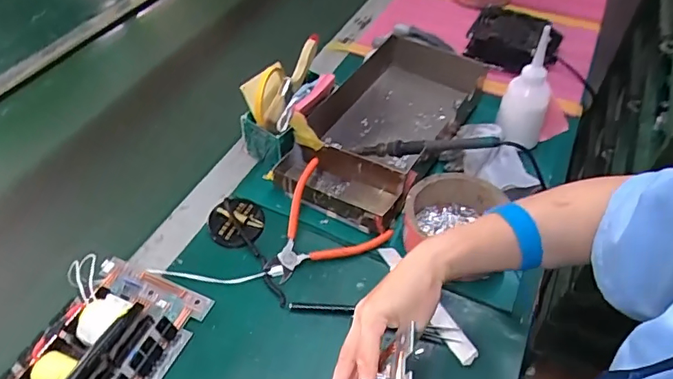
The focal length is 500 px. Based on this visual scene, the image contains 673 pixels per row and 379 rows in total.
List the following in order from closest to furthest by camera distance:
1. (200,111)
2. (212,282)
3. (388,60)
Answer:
(212,282) < (200,111) < (388,60)

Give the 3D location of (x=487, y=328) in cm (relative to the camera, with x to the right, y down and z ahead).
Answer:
(16.1, 14.8, 52.9)

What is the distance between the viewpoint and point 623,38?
3.427ft

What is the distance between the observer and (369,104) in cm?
76.9

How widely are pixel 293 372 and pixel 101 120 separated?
0.449 m

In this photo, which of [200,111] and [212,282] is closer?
[212,282]

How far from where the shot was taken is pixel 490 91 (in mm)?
846

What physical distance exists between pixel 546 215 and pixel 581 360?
2.720 feet

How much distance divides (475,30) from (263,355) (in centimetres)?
67.8

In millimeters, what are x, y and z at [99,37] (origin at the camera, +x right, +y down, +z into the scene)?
(-443, -284, 930)

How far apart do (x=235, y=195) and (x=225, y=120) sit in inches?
4.39

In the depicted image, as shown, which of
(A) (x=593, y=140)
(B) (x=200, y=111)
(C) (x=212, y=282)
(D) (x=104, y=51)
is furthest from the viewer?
(A) (x=593, y=140)

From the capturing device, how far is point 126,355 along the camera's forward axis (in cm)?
49.9

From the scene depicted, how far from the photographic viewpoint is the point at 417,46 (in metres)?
0.816

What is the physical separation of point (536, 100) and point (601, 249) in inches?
13.22

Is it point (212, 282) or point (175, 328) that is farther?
point (212, 282)

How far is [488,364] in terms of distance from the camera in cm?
50.8

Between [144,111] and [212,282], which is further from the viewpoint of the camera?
[144,111]

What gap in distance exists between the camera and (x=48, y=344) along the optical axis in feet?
1.503

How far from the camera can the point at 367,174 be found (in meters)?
0.609

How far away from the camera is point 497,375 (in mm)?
501

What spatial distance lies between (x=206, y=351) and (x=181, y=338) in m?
0.029

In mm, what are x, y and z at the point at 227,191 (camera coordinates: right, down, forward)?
(-146, 3, 665)
